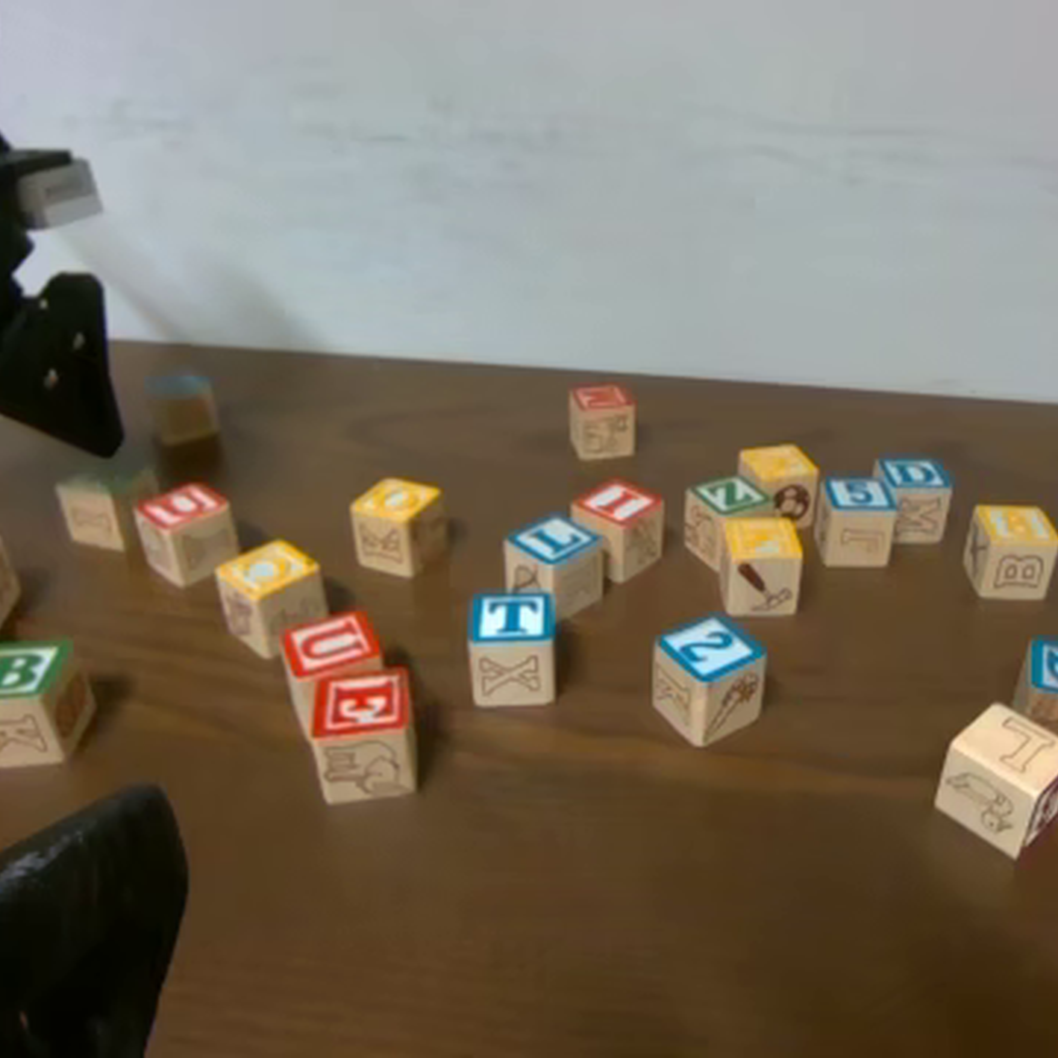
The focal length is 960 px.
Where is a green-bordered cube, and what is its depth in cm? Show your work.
Position in the image: (24, 692)
Endpoints: (17, 646), (26, 766)
Size in the image = sqrt((26 - 17)^2 + (766 - 646)^2) = 120 px
Real size: about 4.1 cm
Distance = focal length * real size / size in the image = 960 * 4.1 / 120 = 32.8 cm
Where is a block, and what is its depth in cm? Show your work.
Position in the image: (1009, 759)
Endpoints: (952, 743), (1056, 810)
Size in the image = sqrt((1056 - 952)^2 + (810 - 743)^2) = 124 px
Real size: about 3.8 cm
Distance = focal length * real size / size in the image = 960 * 3.8 / 124 = 29.4 cm
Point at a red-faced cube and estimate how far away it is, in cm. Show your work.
Position in the image: (618, 512)
Endpoints: (603, 486), (649, 562)
Size in the image = sqrt((649 - 603)^2 + (562 - 486)^2) = 89 px
Real size: about 3.9 cm
Distance = focal length * real size / size in the image = 960 * 3.9 / 89 = 42.1 cm
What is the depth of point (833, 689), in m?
0.368
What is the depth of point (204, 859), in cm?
29.4
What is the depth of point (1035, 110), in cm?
52.2
